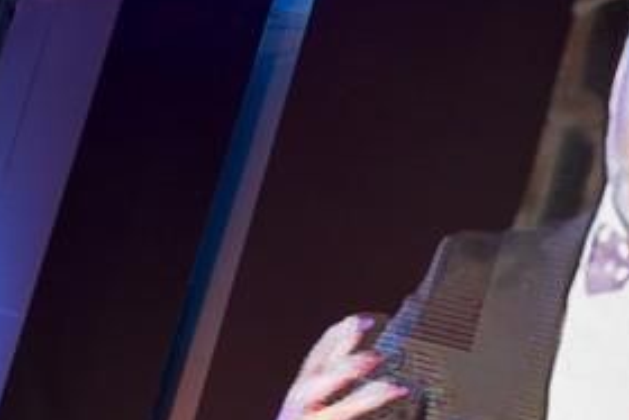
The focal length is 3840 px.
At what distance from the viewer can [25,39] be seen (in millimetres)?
19694

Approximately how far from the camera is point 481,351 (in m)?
16.8

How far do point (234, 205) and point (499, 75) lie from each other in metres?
2.10

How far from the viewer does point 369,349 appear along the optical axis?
17.0 metres

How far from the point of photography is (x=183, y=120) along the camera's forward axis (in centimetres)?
1869

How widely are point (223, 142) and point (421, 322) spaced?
1980 mm

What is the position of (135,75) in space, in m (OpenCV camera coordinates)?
(-0.88, -0.67, 18.93)

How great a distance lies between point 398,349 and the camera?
16966mm

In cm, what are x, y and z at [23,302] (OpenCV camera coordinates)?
(-146, 46, 1916)

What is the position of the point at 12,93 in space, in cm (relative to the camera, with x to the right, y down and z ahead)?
(-155, -60, 1964)

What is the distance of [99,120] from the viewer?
18.9m

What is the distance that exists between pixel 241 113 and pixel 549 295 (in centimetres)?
272

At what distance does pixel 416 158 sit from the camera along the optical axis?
57.0 feet

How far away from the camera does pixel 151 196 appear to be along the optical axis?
18586 mm

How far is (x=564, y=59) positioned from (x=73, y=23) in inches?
132

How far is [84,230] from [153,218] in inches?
14.6

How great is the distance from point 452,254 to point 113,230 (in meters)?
2.18

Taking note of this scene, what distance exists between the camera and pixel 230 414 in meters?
17.2
